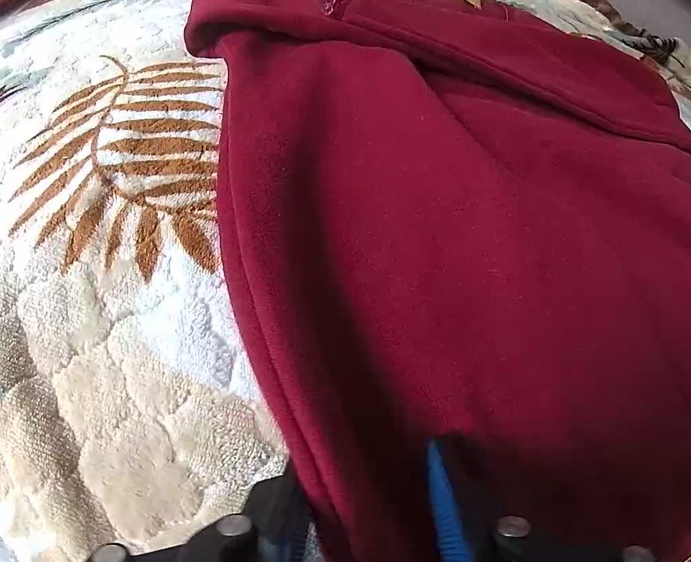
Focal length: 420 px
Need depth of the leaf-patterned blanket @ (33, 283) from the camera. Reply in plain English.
It's 12.2 centimeters away.

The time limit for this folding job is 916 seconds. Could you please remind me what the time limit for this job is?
916 seconds

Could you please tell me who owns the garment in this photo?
I'm afraid the photo can't tell me who owns it.

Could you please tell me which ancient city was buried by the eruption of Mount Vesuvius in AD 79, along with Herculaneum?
Pompeii

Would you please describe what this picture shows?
A robot's gripper is at the bottom edge of the view, over a dark red garment spread on a pale quilted cover with a brown leaf design.

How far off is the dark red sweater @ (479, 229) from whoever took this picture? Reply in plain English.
Around 14.7 centimeters.

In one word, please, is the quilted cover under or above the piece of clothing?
Under

